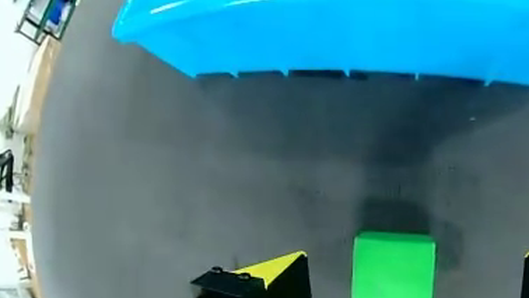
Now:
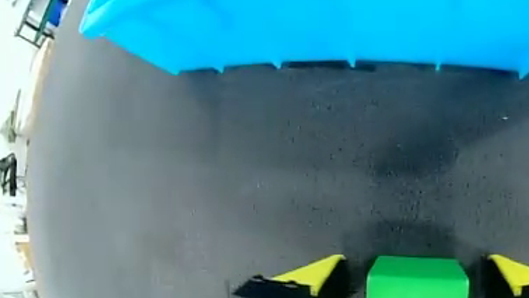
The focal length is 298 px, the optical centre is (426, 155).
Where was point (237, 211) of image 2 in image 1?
[245, 197]
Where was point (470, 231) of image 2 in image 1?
[442, 211]
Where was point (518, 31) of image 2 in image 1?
[479, 47]
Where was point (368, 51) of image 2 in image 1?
[360, 63]
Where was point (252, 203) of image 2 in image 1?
[259, 189]
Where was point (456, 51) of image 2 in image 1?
[431, 63]
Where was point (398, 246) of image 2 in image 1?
[382, 222]
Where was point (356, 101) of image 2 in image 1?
[349, 104]
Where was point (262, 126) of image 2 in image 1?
[269, 124]
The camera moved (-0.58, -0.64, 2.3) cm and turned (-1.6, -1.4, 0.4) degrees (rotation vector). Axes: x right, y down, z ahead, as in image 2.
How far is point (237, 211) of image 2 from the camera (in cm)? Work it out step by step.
In image 1: (245, 197)
Lens distortion: too large to triangulate
Depth: about 10.7 cm
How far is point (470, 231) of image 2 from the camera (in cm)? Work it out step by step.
In image 1: (442, 211)
Lens distortion: small
With the camera's turn undone = (442, 211) rotated by (1.6, 1.4, -0.4) degrees = (450, 202)
Parallax in y = 202 - 231 = -29 px
Pixels from centre = 202 - 155 = 47 px
Depth = (focal length * move down - pixels from centre * move ahead) / parallax = (298 * (-0.64) - 47 * 2.3) / (-29) = (-190.72 - 108.1) / (-29) = -298.82 / (-29) = 10.3 cm
